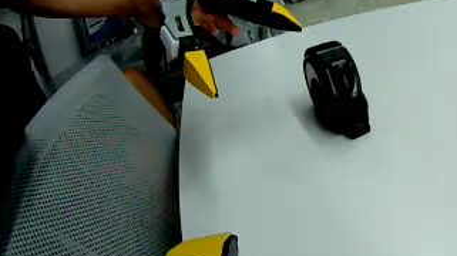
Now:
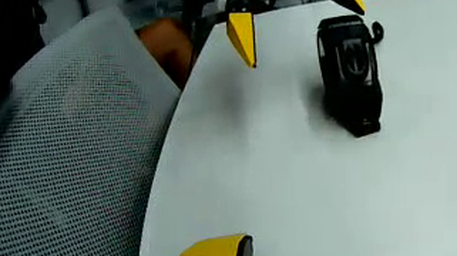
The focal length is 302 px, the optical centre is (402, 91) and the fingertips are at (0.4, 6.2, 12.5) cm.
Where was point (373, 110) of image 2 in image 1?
[362, 115]
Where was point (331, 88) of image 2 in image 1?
[321, 105]
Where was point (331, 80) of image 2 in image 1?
[321, 97]
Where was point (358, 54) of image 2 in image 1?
[346, 72]
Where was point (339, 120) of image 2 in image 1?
[332, 129]
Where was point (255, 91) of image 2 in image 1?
[250, 117]
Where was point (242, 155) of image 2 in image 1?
[250, 175]
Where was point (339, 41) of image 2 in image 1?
[329, 64]
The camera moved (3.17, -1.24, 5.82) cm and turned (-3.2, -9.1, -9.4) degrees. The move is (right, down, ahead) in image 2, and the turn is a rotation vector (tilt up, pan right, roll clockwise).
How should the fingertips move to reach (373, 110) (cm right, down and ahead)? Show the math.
Same point in image 1: (362, 115)
Lens distortion: small
Without the rotation = (362, 115) rotated by (3.2, 9.1, 9.4) degrees = (408, 95)
Parallax in x = 408 − 373 = 35 px
Pixels from centre = 408 − 402 = 6 px
Depth = (focal length × move right − pixels from centre × move ahead) / parallax = (302 × 3.17 − 6 × 5.82) / 35 = (957.34 − 34.92) / 35 = 922.42 / 35 = 26.4 cm
Right of the camera = (x − centre x) × depth / focal length = (373 − 402) × 26.4 / 302 = -2.5 cm
Down from the camera = (y − centre y) × depth / focal length = (110 − 91) × 26.4 / 302 = 1.7 cm
From the fingertips = (right, down, depth) − fingertips = (-2.5, 1.7, 26.4) − (0.4, 6.2, 12.5) = (-2.9, -4.5, 13.9) cm
Would the fingertips close on that exact spot? no
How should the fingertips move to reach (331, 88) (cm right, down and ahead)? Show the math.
Same point in image 1: (321, 105)
Lens distortion: small
Without the rotation = (321, 105) rotated by (3.2, 9.1, 9.4) degrees = (371, 79)
Parallax in x = 371 − 331 = 40 px
Pixels from centre = 371 − 402 = -31 px
Depth = (focal length × move right − pixels from centre × move ahead) / parallax = (302 × 3.17 − (-31) × 5.82) / 40 = (957.34 − (-180.42)) / 40 = 1137.76 / 40 = 28.4 cm
Right of the camera ≈ -6.9 cm
Down from the camera ≈ -0.3 cm
From the fingertips = (right, down, depth) − fingertips = (-6.9, -0.3, 28.4) − (0.4, 6.2, 12.5) = (-7.3, -6.5, 15.9) cm
Would the fingertips close on that exact spot? no
